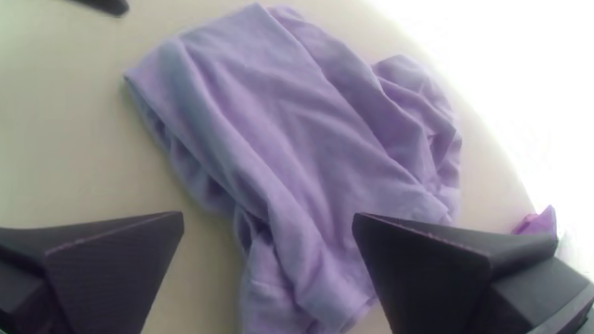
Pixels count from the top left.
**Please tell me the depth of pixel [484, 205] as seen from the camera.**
10.4 inches

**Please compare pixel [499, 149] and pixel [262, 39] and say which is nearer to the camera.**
Pixel [262, 39]

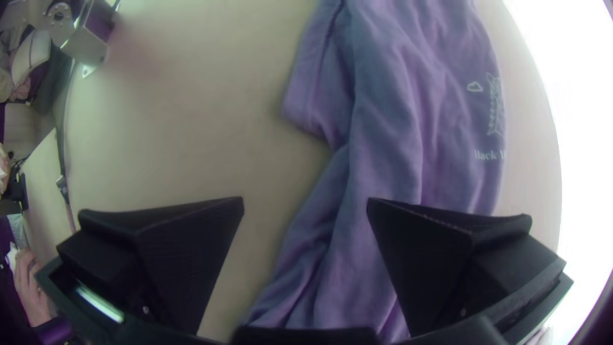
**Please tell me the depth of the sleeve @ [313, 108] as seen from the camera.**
6.7 inches

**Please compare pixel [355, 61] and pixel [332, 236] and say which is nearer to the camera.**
Pixel [332, 236]

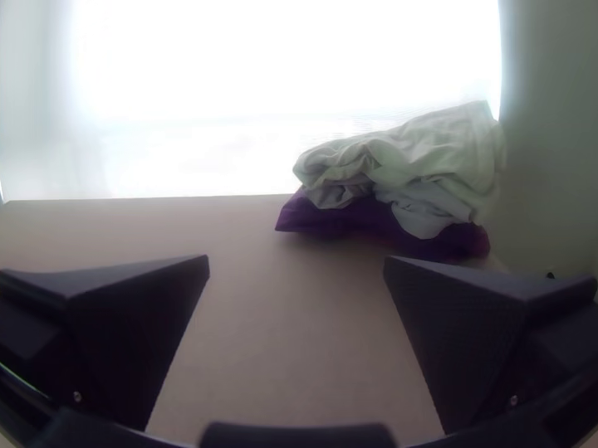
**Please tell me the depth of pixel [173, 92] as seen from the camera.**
24.3 inches

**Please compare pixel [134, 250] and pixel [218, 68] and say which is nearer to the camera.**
Pixel [134, 250]

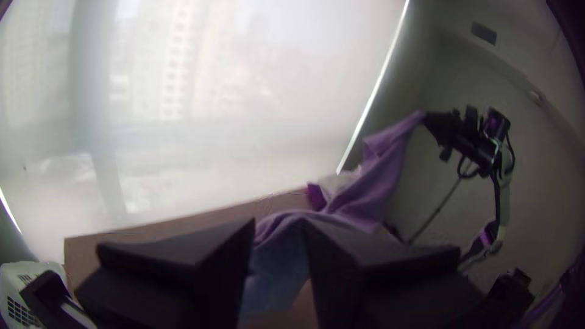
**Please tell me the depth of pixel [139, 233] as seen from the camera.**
20.2 inches

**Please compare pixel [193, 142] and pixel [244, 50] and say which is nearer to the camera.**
Pixel [244, 50]

